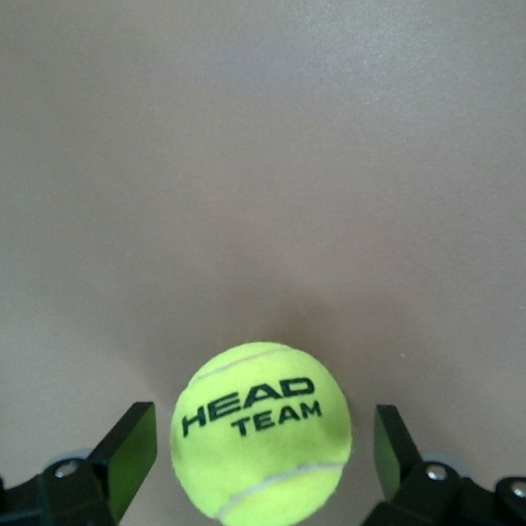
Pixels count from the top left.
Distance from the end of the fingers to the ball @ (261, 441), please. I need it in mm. It's 39 millimeters.
